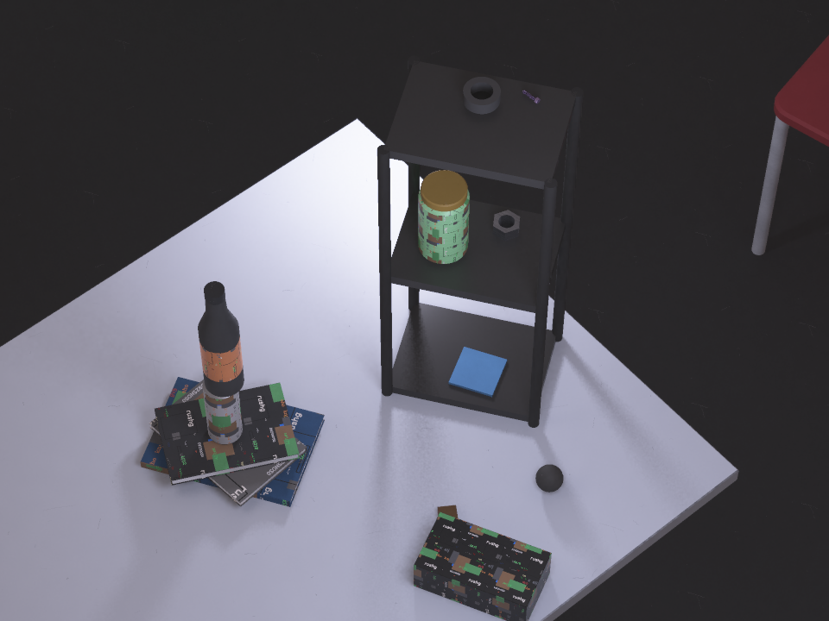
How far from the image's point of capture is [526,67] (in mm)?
5407

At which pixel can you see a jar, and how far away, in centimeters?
(443, 216), 356.7 centimeters

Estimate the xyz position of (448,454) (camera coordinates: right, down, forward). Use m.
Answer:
(0.053, 0.224, 3.836)

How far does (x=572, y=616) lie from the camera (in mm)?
4615

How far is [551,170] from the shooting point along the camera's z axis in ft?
11.141

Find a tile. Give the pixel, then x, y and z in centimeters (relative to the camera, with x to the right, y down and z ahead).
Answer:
[477, 372], at (10.0, 9.7, 390.1)

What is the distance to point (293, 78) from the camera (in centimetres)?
538.8

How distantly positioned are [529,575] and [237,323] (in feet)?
1.864

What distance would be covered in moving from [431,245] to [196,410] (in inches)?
19.17

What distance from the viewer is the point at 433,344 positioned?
155.04 inches

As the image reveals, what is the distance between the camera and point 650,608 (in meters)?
4.624

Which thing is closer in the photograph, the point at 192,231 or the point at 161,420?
the point at 161,420

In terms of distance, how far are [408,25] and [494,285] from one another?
6.348 feet

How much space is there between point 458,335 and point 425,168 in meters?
1.337

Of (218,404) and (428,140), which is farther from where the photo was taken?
(218,404)

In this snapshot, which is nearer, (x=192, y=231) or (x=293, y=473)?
(x=293, y=473)

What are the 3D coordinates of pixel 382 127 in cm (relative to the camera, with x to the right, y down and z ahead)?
(-7.0, -39.4, 530.8)

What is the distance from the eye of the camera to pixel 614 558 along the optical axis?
3.729 m

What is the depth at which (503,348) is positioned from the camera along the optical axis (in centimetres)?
393.3
